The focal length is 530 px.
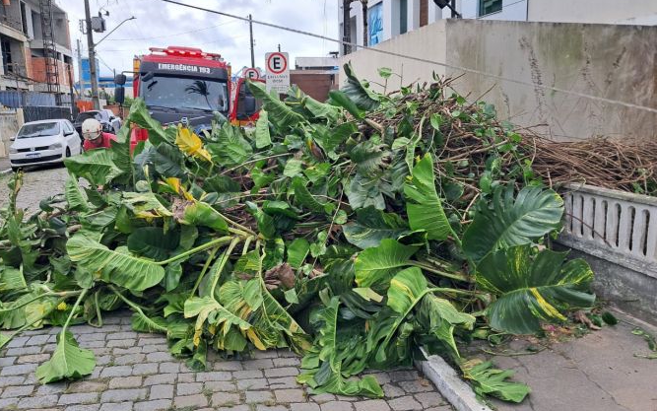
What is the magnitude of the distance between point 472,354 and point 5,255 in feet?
14.0

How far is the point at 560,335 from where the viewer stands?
396 centimetres

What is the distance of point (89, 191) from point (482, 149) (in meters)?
3.85

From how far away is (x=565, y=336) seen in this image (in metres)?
3.94

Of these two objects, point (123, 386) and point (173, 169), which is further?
point (173, 169)

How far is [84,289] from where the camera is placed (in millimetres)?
4424

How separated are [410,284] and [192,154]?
2699 mm

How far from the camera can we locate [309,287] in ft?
13.3

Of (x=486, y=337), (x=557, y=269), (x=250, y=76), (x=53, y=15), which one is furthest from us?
(x=53, y=15)

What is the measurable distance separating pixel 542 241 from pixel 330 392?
2127 mm

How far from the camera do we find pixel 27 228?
5161mm

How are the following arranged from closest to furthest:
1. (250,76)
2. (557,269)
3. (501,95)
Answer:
(557,269), (501,95), (250,76)

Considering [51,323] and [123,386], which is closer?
[123,386]

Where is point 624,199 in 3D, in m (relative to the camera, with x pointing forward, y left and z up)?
(4.08, -2.30, 0.05)

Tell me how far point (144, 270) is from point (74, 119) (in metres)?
31.8

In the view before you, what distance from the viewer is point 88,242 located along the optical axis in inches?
162

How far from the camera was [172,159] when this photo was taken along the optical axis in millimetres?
5215

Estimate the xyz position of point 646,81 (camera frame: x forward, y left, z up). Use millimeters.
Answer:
(8222, -4977, 1941)

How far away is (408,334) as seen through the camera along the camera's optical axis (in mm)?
3519

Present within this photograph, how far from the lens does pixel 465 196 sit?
175 inches

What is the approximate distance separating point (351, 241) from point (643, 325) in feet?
7.50

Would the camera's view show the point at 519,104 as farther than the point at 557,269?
Yes

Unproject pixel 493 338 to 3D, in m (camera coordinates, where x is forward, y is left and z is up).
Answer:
(3.86, -1.21, -0.97)
